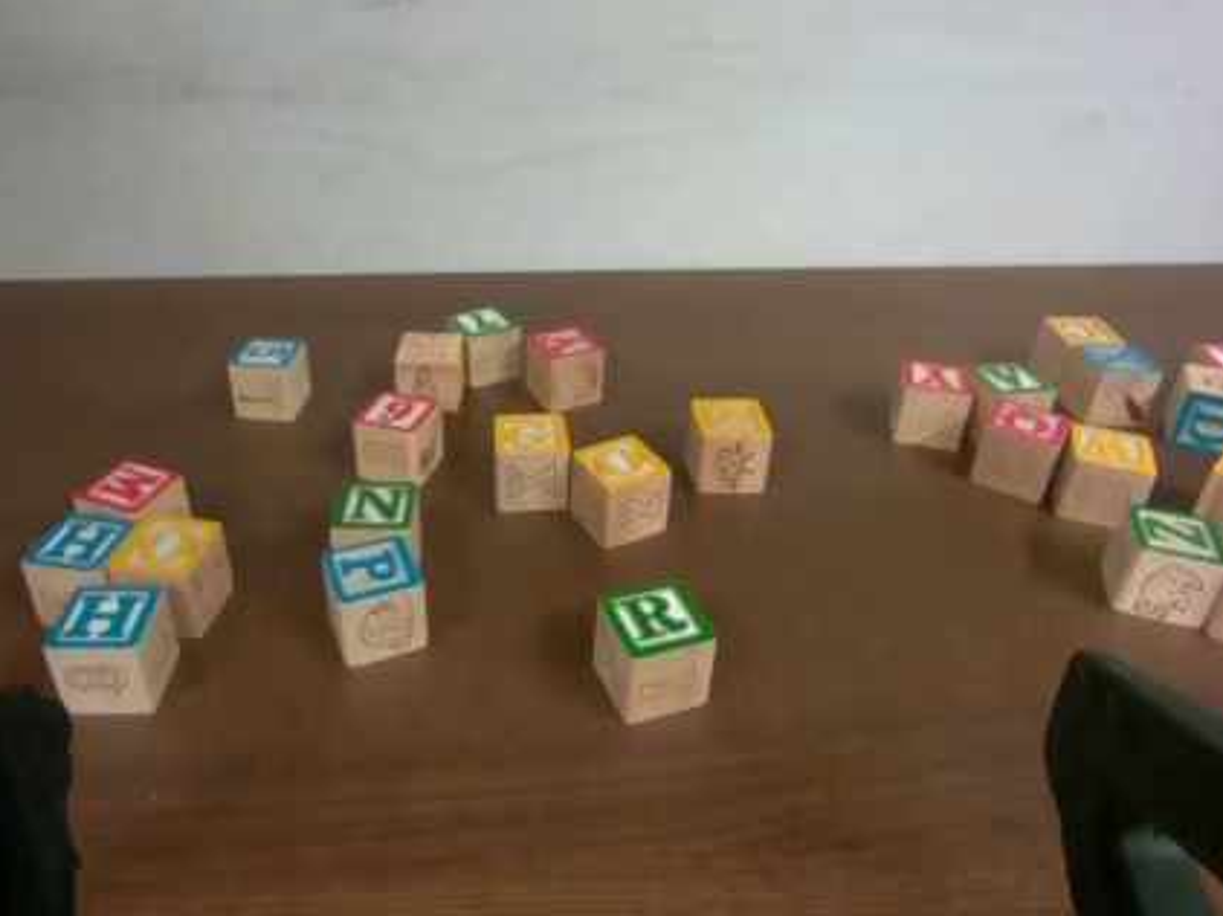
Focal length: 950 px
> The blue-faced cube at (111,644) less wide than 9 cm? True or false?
True
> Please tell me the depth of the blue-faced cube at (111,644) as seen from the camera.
29.4 cm
